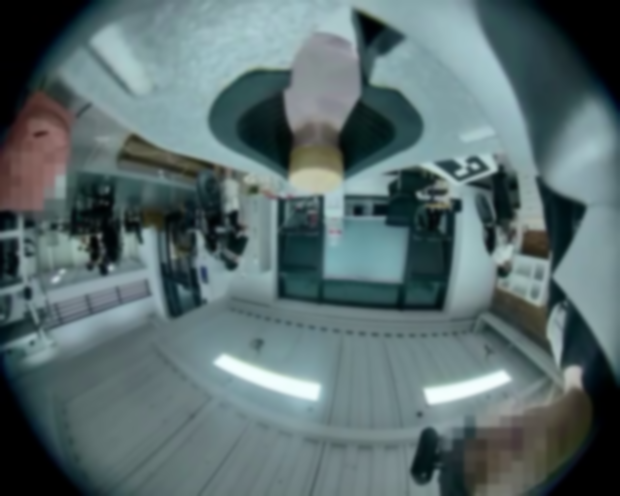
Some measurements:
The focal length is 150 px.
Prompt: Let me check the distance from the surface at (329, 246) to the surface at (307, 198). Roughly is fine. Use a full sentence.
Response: The distance from the surface at (329, 246) to the surface at (307, 198) is 3 ft.

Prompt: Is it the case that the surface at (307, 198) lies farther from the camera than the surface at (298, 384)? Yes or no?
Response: yes

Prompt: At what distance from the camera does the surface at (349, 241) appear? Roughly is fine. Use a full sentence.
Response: The z-distance from the camera to the surface at (349, 241) is 9 ft.

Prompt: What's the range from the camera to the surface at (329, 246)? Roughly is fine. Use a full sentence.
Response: From the lens, the surface at (329, 246) is about 10 ft away.

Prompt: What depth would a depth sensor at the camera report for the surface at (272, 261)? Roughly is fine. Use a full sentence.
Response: Looking through the camera, the surface at (272, 261) is about 9 ft away.

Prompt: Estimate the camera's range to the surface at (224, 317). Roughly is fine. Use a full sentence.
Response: From where the picture was taken, the surface at (224, 317) is about 9 ft away.

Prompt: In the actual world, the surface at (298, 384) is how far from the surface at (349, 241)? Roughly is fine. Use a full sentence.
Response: The actual distance between the surface at (298, 384) and the surface at (349, 241) is close to 8 ft.

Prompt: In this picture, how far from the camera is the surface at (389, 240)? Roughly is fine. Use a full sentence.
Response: The z-distance from the camera to the surface at (389, 240) is 9 ft.

